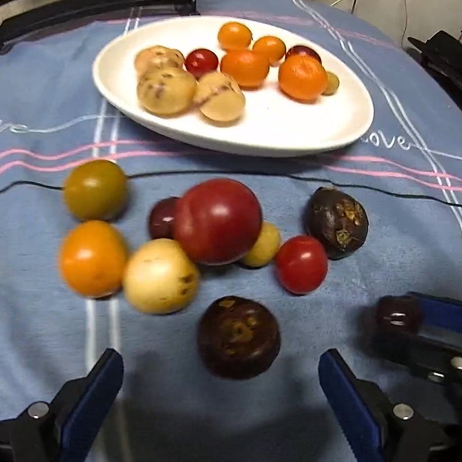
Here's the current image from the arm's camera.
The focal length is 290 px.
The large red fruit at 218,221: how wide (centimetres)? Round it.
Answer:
4 cm
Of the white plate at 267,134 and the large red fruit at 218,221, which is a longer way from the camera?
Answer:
the white plate
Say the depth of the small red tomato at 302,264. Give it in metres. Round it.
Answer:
0.15 m
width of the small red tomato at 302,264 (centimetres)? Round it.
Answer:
3 cm
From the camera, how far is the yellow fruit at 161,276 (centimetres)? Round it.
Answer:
13 cm
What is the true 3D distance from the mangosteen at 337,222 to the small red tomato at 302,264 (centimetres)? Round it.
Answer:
4 cm
